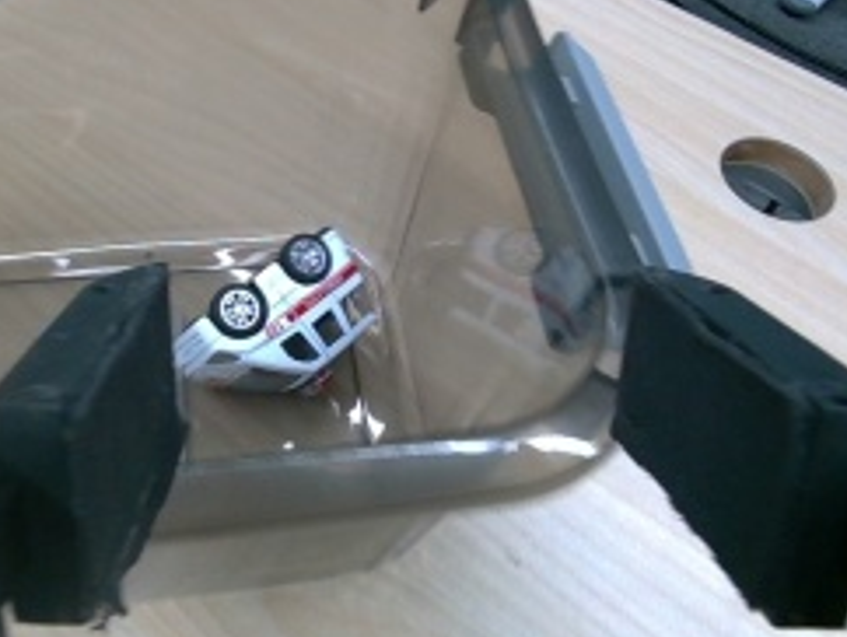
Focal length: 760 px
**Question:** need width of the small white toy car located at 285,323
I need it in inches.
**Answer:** It measures about 1.4 inches.

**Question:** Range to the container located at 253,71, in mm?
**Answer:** Looks like 242 millimetres.

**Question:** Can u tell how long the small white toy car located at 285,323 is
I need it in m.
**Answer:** I'd say 0.059 metres.

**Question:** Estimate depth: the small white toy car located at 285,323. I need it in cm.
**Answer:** Depth: 23.0 centimetres.

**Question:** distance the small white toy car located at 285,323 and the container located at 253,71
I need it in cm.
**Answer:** About 8.1 centimetres.

